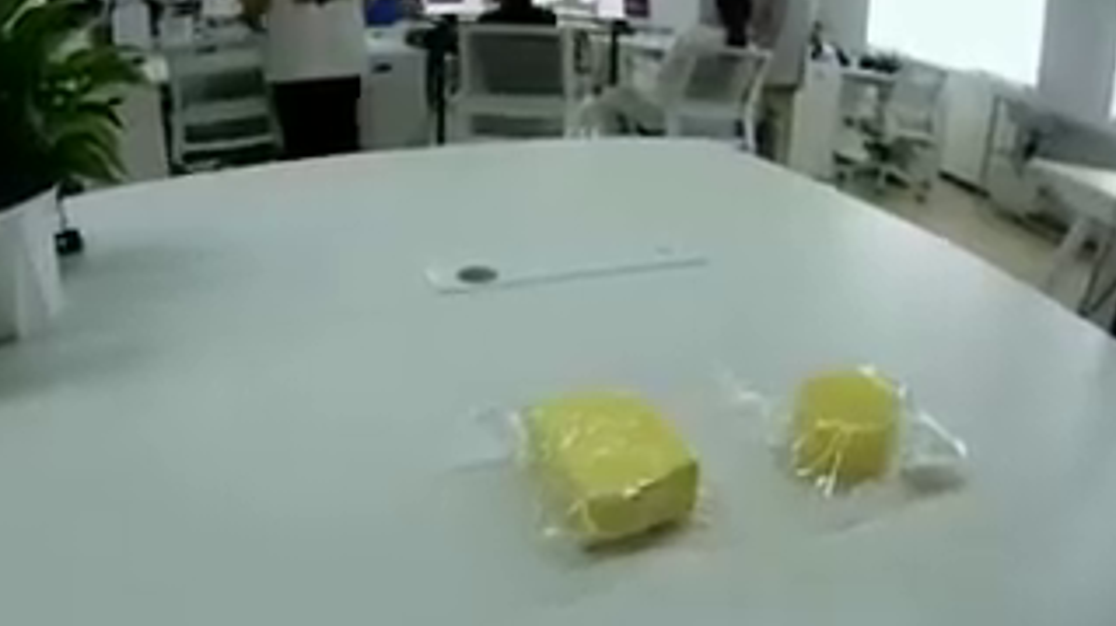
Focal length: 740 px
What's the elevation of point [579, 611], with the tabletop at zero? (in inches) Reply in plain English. Its height is 0.0 in.
